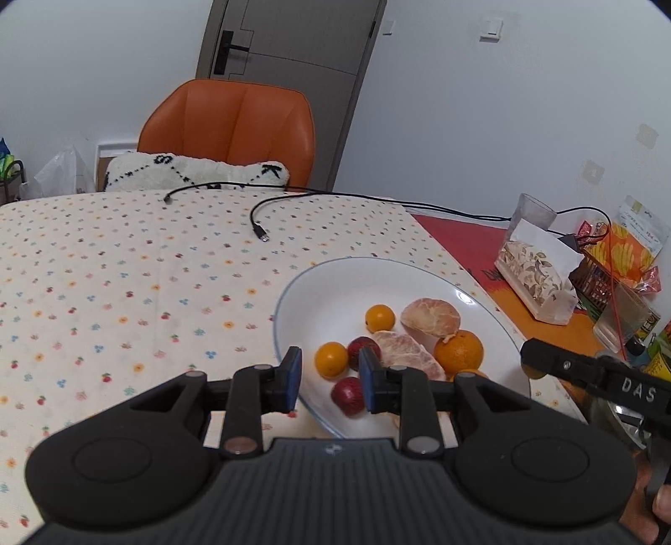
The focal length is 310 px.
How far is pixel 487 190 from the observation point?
0.890 m

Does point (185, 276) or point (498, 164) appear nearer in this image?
point (185, 276)

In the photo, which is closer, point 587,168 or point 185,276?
point 185,276

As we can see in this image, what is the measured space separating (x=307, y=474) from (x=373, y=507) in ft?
0.047

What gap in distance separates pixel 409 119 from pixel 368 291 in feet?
3.867

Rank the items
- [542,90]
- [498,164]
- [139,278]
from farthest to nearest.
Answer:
[498,164]
[542,90]
[139,278]

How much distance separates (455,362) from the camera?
21.2 cm

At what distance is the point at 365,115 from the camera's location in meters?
1.474

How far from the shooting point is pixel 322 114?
5.043 feet

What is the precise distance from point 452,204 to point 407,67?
28.03 inches

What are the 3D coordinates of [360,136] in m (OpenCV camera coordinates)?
(0.144, -0.762, 1.532)

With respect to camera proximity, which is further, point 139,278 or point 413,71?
point 413,71

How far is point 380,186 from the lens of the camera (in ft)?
4.637

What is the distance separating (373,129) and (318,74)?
423 mm

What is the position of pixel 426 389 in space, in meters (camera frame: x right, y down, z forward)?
(0.028, 0.033, 0.089)

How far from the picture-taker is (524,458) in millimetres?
48

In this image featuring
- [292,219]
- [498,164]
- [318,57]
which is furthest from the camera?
[318,57]

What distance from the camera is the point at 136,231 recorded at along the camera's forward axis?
0.981 feet

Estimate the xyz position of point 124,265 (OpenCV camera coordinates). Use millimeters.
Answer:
(-199, -15, 251)

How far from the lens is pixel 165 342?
0.659 feet

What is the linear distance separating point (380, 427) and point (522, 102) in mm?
988

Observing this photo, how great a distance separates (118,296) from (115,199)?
0.214 m

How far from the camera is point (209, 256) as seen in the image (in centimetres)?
29.8
